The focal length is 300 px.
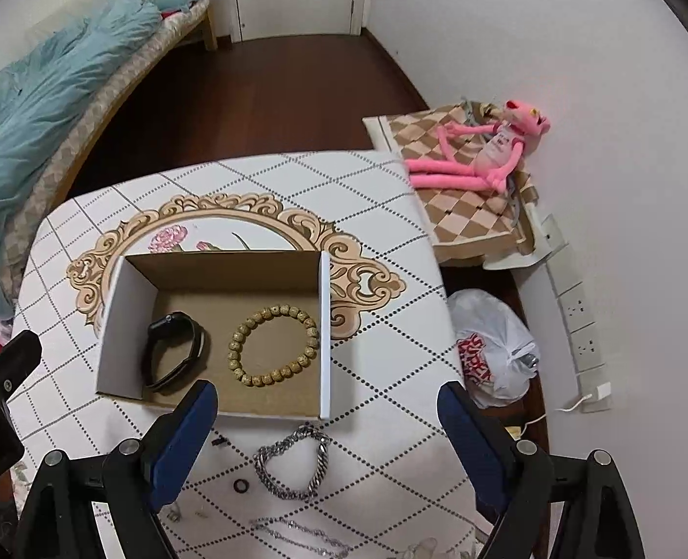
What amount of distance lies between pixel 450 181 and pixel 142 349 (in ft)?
2.237

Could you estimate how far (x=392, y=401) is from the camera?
0.243 meters

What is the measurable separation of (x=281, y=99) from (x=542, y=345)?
1.353 meters

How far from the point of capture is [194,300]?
26.7 cm

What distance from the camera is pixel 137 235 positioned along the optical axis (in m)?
0.298

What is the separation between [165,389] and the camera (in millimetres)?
225

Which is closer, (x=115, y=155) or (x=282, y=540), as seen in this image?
(x=282, y=540)

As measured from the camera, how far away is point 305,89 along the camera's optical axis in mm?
1217

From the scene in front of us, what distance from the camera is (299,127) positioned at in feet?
3.515

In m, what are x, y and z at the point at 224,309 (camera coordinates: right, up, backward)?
(-0.112, -0.027, -0.265)

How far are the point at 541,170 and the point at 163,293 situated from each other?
76.5 cm

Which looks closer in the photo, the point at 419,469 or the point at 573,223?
the point at 419,469

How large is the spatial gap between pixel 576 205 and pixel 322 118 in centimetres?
98.1

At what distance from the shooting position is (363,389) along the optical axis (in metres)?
0.246

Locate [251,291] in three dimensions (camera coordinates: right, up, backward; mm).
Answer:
(-86, -11, -273)

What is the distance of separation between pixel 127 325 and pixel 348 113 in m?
1.204

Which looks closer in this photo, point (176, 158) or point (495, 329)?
point (495, 329)

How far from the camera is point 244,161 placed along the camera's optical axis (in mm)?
357

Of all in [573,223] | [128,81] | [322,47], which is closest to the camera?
[573,223]

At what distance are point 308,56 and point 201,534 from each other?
79.36 inches

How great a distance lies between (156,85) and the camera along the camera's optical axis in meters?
1.277

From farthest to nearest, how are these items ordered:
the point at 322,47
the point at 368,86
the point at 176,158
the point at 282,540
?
the point at 322,47
the point at 368,86
the point at 176,158
the point at 282,540

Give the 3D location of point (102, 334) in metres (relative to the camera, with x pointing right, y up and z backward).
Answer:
(-0.186, -0.039, -0.175)
